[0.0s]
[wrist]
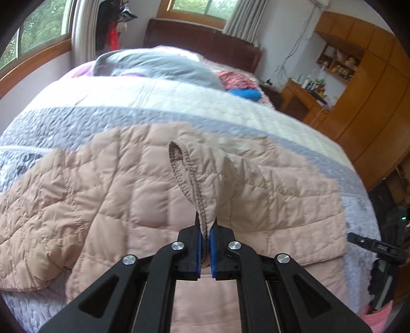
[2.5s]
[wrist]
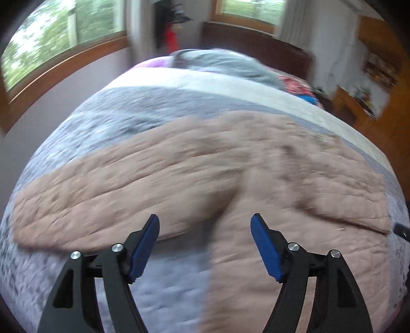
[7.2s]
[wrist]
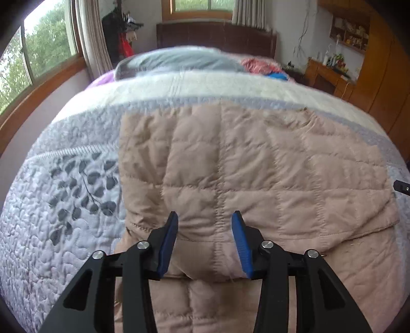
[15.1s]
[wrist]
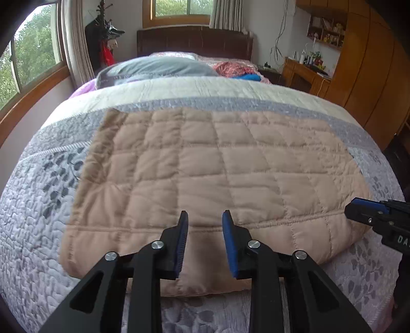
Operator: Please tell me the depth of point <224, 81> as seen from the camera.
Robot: 19.0 inches
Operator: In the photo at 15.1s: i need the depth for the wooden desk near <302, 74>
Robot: 68.9 inches
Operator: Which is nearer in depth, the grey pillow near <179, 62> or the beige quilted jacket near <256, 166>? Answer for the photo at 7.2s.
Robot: the beige quilted jacket
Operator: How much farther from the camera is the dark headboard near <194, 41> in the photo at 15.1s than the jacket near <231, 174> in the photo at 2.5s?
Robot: 60.8 inches
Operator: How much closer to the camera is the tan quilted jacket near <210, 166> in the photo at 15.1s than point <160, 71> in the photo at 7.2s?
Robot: 17.1 inches
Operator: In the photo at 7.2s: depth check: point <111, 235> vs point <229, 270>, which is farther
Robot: point <111, 235>
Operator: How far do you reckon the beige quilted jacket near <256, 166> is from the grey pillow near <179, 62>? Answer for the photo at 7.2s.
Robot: 29.1 inches
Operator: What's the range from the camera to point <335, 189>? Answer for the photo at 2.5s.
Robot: 8.3 inches
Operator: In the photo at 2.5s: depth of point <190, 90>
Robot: 15.3 inches
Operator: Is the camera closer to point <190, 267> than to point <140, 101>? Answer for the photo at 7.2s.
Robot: yes
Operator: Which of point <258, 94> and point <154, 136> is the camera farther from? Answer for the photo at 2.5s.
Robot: point <258, 94>
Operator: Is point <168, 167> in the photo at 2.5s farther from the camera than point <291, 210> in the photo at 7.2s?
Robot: yes
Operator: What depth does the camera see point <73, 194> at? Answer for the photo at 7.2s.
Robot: 6.8 inches
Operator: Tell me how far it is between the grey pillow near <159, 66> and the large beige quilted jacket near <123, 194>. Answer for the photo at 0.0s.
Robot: 27.6 inches
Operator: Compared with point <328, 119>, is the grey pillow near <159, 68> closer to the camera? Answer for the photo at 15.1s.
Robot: no
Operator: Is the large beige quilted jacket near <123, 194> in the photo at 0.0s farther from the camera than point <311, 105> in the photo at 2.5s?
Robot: no
